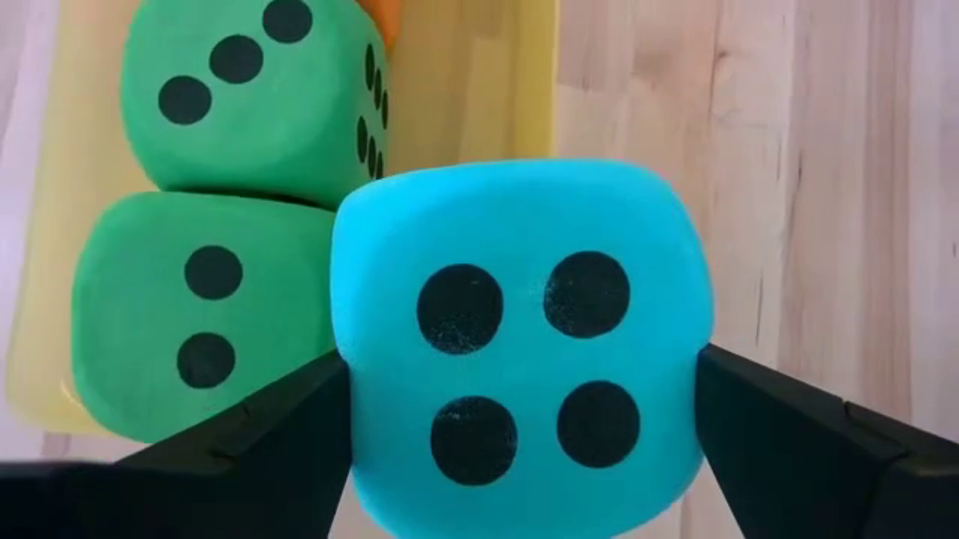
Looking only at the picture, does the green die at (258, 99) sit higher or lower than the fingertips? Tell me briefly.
In the picture, the green die at (258, 99) appears higher than the fingertips.

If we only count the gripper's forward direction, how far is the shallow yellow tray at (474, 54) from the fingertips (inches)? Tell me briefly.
Roughly 7.1 in.

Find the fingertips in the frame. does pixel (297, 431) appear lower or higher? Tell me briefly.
In the frame, pixel (297, 431) appears lower than the fingertips.

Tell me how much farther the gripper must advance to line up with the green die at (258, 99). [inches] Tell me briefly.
2.7 in.

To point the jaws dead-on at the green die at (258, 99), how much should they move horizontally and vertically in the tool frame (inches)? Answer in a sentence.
The move is 3.3 in to the left and 2.2 in up.

